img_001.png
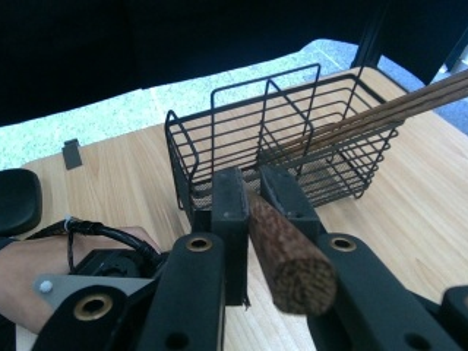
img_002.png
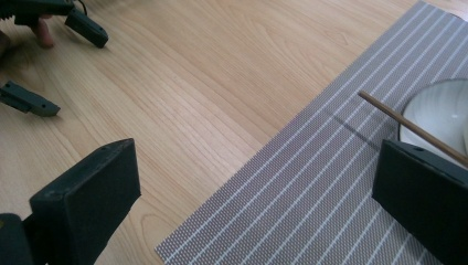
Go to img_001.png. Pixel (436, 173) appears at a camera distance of forty-two centimetres.
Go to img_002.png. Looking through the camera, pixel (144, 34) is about twenty-eight centimetres away.
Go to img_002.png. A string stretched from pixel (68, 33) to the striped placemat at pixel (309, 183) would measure thirty-one centimetres.
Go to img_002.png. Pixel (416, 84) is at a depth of twenty-five centimetres.
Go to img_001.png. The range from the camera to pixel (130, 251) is twenty-three centimetres.
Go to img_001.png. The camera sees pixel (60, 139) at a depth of one hundred thirty-six centimetres.
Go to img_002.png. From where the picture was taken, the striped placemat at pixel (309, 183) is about twenty centimetres away.
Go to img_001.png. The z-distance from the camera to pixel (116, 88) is one hundred twenty-four centimetres.
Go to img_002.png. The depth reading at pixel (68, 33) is twenty-eight centimetres.
